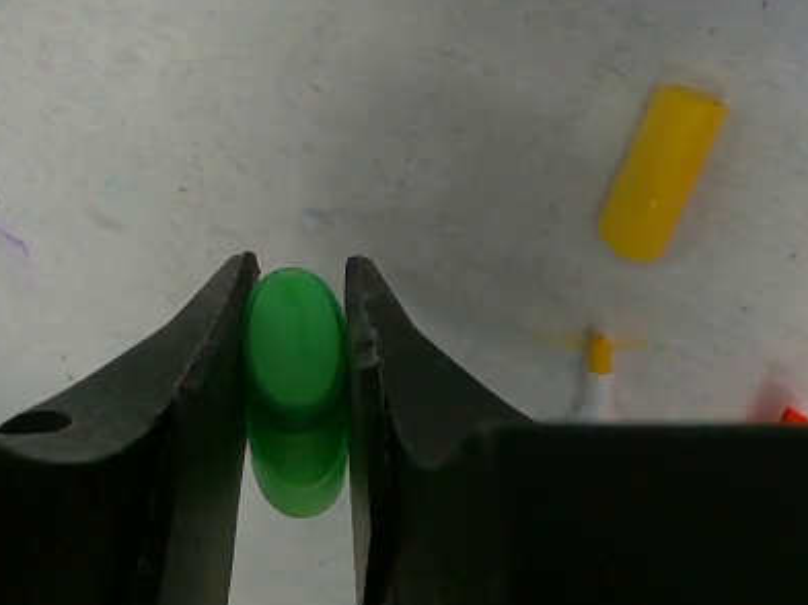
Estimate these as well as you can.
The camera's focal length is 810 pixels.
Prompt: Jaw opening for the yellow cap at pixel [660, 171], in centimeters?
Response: 1.3 centimeters

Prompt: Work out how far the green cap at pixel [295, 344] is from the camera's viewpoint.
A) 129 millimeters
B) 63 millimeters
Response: A)

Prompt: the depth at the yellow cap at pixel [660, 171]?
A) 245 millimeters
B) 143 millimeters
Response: B)

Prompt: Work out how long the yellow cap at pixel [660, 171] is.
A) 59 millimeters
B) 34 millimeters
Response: B)

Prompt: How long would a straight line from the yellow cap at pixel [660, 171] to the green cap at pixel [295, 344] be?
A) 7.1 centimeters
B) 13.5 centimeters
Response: A)

